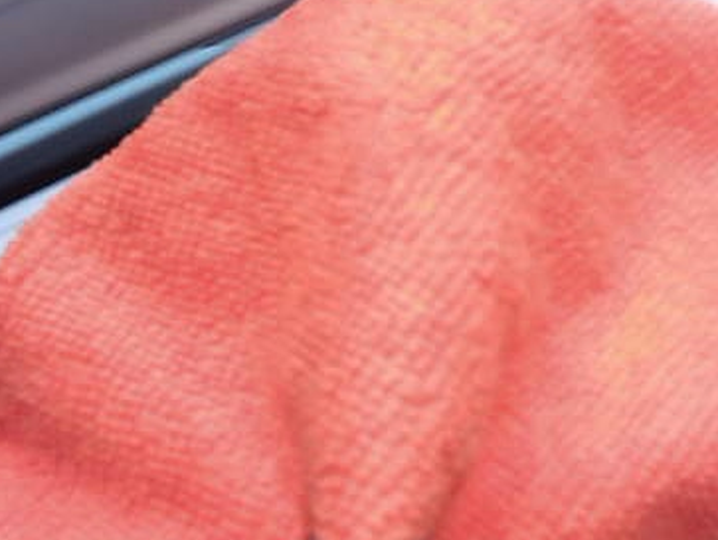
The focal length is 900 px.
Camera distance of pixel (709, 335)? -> 101 mm
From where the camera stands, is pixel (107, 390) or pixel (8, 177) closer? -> pixel (107, 390)
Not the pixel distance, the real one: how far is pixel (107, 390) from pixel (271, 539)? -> 25 mm
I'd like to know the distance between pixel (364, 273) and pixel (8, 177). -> 418 mm
